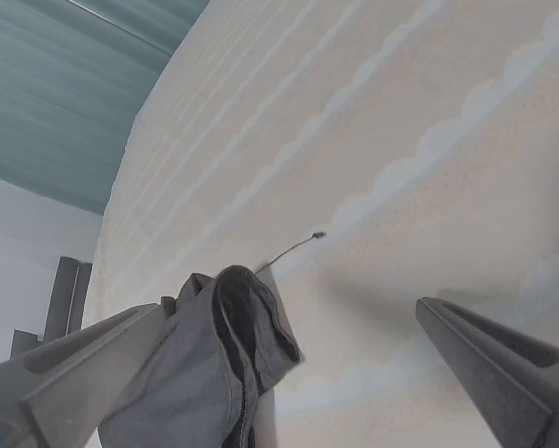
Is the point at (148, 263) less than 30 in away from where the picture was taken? yes
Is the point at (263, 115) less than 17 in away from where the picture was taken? yes
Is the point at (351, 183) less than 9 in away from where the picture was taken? yes
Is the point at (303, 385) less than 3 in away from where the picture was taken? no
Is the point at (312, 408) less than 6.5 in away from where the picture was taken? yes
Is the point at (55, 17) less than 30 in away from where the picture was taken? no
